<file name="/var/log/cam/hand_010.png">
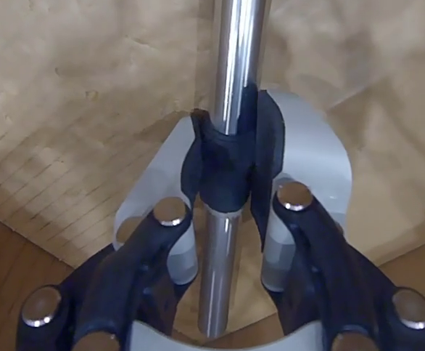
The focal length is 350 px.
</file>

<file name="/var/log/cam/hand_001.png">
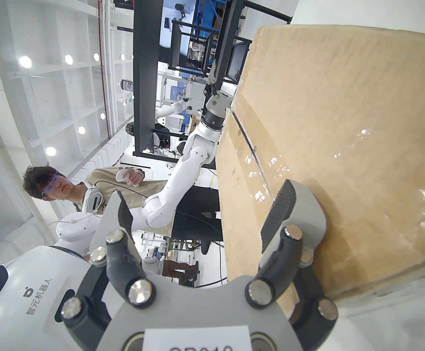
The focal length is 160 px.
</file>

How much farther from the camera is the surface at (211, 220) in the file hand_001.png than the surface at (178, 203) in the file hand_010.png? 82.4 cm
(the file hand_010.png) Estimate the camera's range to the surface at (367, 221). 17.4 cm
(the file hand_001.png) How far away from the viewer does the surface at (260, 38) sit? 20.9 cm
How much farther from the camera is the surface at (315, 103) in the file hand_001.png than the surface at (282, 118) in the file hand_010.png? 2.0 cm
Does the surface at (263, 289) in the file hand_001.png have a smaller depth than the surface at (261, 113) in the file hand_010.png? yes
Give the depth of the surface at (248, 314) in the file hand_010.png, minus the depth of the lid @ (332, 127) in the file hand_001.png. 12.3 cm
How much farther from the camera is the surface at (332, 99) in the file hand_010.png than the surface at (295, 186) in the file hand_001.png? 4.1 cm
